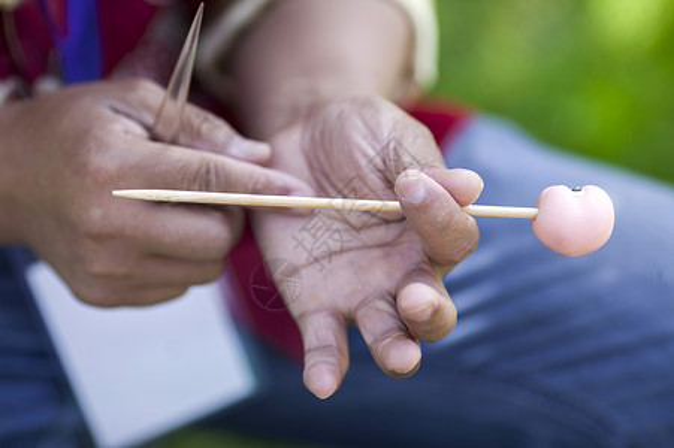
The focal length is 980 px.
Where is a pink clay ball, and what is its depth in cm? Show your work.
Pixel: (574, 220)
Edges: (532, 221), (613, 217)
Size in the image = √((613 − 532)² + (221 − 217)²) = 81 px
Actual size ≈ 2.9 cm
Depth = focal length × actual size ÷ size in the image = 980 × 2.9 ÷ 81 = 35.1 cm
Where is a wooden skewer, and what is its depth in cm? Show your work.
Pixel: (310, 202)
Edges: (112, 193), (537, 214)
Size in the image = √((537 − 112)² + (214 − 193)²) = 426 px
Actual size ≈ 15.4 cm
Depth = focal length × actual size ÷ size in the image = 980 × 15.4 ÷ 426 = 35.4 cm
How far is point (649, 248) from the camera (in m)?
0.48
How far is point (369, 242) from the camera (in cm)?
38.7
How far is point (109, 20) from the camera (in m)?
0.49
